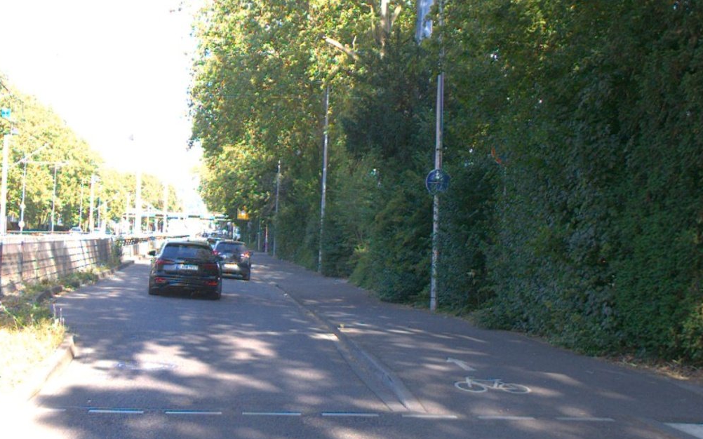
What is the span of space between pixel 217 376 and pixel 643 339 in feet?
18.0

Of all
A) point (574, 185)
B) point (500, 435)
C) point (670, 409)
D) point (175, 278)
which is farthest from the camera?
point (175, 278)

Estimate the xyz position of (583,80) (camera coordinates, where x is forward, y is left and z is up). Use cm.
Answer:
(1566, -311, 178)

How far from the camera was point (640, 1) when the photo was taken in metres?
14.4

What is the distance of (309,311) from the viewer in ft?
87.1

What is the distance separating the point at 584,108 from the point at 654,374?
515 centimetres

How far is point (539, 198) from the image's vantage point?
696 inches

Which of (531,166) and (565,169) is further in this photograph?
(531,166)

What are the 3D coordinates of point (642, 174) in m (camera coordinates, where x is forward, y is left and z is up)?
(15.11, -3.75, 0.55)

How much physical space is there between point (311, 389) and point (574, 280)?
5568 mm

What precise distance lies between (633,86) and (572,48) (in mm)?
3242

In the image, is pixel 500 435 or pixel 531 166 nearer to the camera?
pixel 500 435

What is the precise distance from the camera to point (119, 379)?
1231 centimetres

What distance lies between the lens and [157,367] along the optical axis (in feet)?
44.4

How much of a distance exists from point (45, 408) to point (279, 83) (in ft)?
154

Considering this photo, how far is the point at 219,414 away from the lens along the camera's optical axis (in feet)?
32.3

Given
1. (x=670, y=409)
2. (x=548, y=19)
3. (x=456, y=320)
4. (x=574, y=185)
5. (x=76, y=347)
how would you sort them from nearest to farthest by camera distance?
(x=670, y=409) → (x=76, y=347) → (x=574, y=185) → (x=548, y=19) → (x=456, y=320)

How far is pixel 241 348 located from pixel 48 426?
7.58 meters

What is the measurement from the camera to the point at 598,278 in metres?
15.8

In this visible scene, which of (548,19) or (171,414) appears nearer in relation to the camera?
(171,414)

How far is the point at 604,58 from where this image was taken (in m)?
14.9

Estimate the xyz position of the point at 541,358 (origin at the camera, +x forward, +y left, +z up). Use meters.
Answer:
(14.77, -2.42, -1.69)

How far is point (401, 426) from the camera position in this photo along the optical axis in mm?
9362
